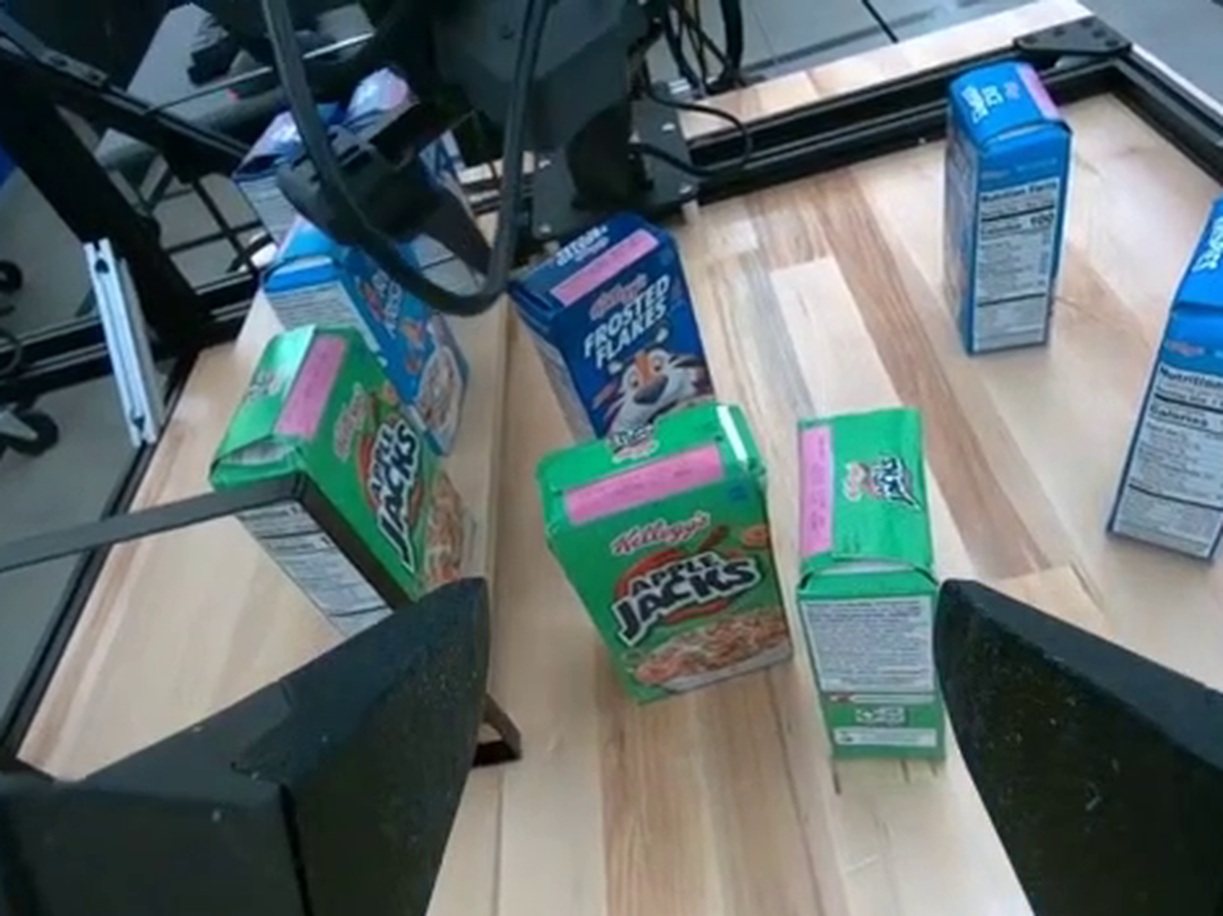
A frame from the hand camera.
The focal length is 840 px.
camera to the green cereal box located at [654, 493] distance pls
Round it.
Depth: 28 centimeters.

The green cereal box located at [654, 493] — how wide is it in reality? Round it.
That'd be about 7 centimeters.

